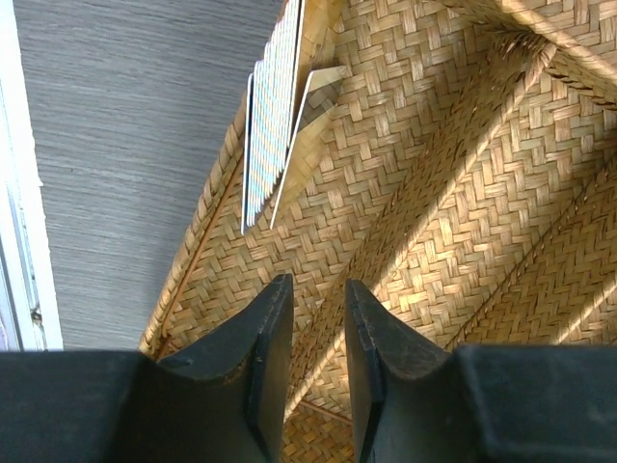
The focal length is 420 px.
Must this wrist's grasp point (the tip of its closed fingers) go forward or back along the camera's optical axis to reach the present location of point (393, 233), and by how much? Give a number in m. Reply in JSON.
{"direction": "forward", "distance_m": 0.044}

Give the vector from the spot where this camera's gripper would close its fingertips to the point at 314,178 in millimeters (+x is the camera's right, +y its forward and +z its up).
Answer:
(1, 75, 47)

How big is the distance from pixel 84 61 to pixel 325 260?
0.162 metres

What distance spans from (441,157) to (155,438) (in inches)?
6.67

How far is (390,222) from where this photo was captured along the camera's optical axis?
0.205 m

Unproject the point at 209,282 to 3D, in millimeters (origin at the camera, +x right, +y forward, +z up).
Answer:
(-60, 258, -31)

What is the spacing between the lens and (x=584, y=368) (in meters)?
0.032

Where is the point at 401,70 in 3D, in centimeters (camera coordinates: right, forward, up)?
(4.5, 19.7, 7.7)

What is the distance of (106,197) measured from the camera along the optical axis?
24.1 centimetres

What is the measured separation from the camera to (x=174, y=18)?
19.8 cm

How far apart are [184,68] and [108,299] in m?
0.155

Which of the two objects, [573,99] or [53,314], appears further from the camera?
[53,314]

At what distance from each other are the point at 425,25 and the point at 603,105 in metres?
0.092

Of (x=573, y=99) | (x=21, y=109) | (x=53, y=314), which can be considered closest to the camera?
(x=573, y=99)

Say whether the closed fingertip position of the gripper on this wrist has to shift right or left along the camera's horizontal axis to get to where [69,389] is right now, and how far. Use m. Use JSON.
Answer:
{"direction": "left", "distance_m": 0.021}

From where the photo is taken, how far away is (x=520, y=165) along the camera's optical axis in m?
0.210

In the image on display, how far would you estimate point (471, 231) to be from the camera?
0.747 feet

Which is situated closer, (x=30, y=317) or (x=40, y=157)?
(x=40, y=157)

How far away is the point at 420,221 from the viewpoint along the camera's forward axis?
16.6 cm

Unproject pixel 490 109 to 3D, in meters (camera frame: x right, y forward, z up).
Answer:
(0.069, 0.155, 0.046)

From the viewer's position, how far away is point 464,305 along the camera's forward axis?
0.812 ft

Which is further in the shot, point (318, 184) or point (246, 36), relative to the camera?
point (318, 184)

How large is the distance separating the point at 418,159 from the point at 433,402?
0.182 metres

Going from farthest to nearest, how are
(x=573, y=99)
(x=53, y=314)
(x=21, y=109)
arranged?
(x=53, y=314)
(x=21, y=109)
(x=573, y=99)

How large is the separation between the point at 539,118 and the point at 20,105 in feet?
0.872

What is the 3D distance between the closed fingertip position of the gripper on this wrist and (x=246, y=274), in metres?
0.112

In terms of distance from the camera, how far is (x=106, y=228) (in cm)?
25.0
